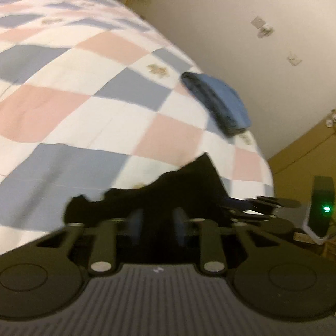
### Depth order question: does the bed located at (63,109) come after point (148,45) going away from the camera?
no

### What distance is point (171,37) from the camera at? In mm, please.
1539 millimeters, roughly.

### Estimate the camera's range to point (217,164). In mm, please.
408 millimeters or so.

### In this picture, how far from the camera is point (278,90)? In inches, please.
Estimated at 47.5 inches.

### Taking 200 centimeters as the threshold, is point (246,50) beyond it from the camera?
no

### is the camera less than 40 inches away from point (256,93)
no

